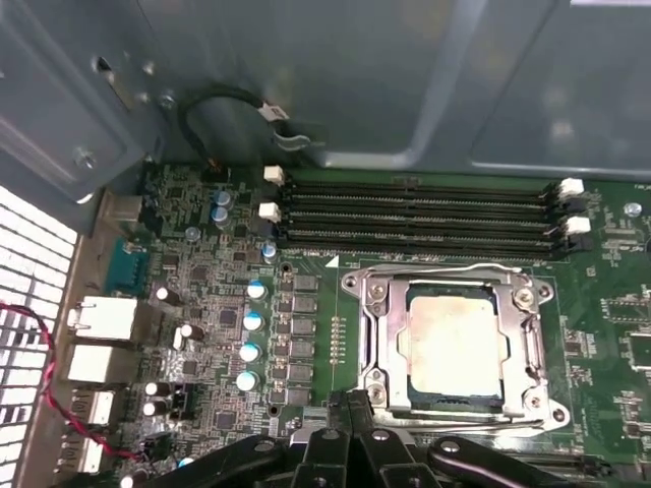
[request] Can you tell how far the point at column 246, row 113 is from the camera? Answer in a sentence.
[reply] I'd say 179 mm.
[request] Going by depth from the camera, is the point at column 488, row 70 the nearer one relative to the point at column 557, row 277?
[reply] yes
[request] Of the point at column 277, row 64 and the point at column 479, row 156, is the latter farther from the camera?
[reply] yes
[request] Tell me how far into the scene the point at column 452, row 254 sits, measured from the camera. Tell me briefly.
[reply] Depth: 201 mm.
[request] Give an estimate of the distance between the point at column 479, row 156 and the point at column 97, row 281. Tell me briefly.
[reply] ~192 mm
